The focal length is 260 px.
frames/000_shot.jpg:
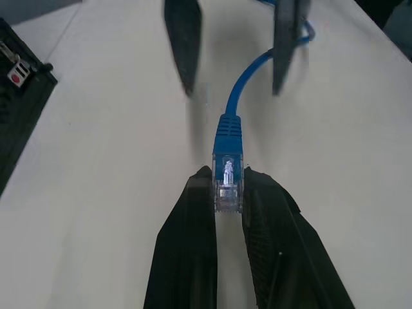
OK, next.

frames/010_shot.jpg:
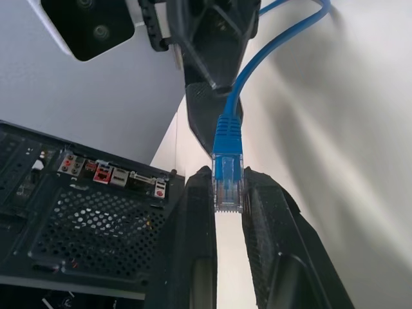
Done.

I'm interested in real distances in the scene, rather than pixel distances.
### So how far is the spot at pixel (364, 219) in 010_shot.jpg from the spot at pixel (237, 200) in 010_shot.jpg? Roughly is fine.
approx. 0.08 metres

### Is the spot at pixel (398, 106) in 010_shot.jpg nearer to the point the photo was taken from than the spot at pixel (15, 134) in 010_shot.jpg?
yep

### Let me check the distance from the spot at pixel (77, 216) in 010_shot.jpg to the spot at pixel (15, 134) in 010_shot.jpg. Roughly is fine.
approx. 0.14 metres

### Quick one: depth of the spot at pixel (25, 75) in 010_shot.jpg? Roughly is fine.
approx. 0.67 metres

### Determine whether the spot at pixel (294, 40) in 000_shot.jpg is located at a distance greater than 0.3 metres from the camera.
nope

